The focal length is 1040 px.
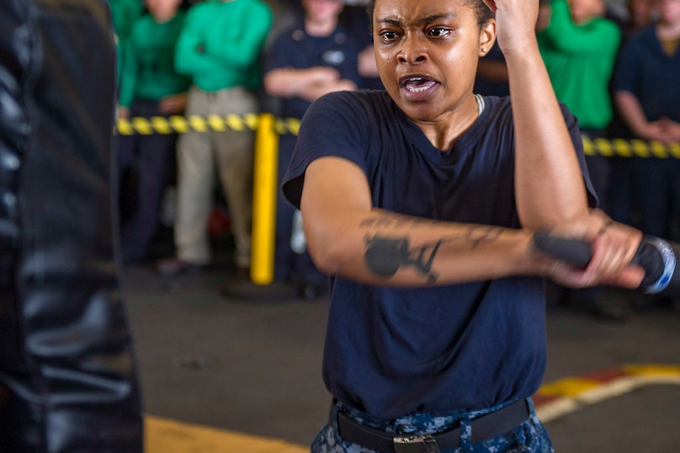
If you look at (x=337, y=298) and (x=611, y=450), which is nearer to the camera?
(x=337, y=298)

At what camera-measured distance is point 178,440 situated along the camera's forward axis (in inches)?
141

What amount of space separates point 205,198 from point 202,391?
2.63 m

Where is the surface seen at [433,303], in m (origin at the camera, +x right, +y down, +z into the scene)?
(0.16, 0.13, 1.76)

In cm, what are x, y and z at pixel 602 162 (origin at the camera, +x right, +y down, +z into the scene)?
(164, -40, 650)

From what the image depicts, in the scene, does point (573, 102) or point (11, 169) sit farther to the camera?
point (573, 102)

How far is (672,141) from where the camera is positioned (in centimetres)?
634

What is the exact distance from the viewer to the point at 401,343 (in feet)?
5.80

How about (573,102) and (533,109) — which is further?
(573,102)

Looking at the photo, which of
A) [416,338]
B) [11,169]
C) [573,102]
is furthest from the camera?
[573,102]

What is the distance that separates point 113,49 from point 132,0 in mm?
6288

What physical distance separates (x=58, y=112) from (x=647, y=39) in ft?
18.2

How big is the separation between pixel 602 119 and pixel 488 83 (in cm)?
118

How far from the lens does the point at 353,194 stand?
161 centimetres

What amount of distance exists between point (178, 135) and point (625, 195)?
306 centimetres

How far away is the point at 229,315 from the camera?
616 cm

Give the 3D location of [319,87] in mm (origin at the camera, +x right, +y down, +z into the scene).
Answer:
(-128, -858, 6459)

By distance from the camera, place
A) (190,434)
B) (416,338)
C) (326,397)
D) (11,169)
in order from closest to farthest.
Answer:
(11,169) → (416,338) → (190,434) → (326,397)

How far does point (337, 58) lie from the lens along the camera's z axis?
6501 mm

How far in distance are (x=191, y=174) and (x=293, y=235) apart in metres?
0.90

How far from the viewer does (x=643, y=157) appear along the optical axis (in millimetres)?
6514

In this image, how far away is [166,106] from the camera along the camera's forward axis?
289 inches

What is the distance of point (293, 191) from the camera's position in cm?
178
